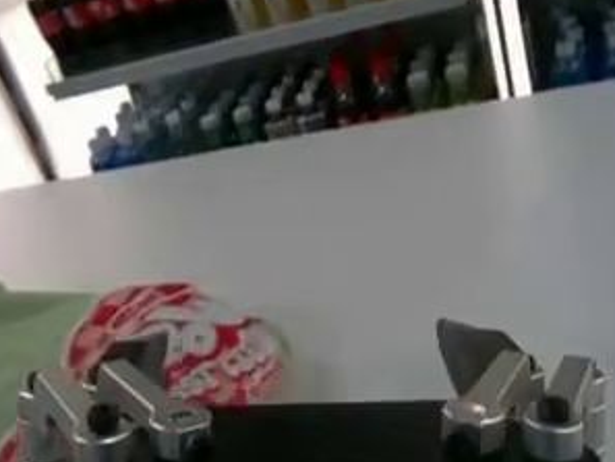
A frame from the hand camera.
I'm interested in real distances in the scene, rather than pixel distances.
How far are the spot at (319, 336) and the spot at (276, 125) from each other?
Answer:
3.4 ft.
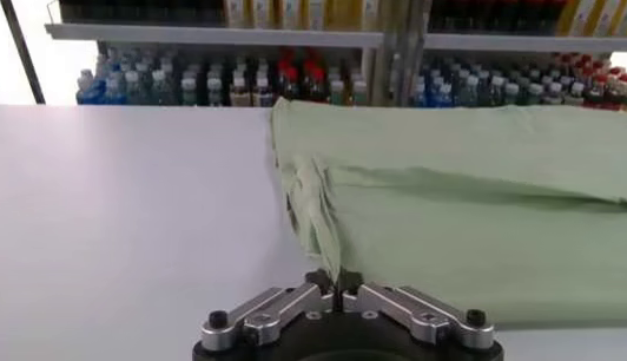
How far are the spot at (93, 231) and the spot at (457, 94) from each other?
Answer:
3.8 ft.
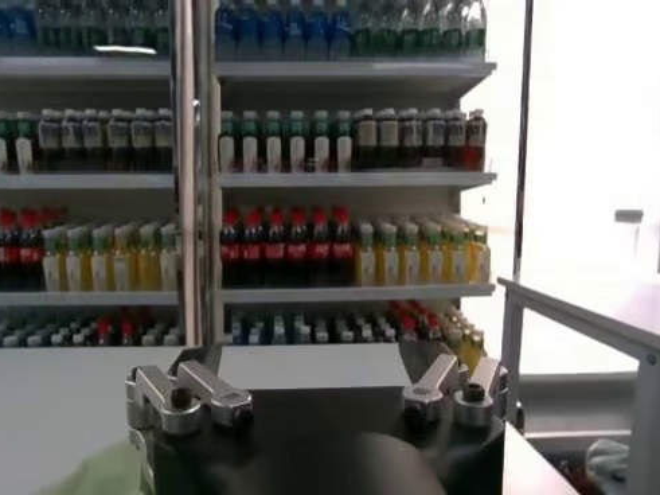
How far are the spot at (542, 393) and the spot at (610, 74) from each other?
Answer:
4.7 ft.
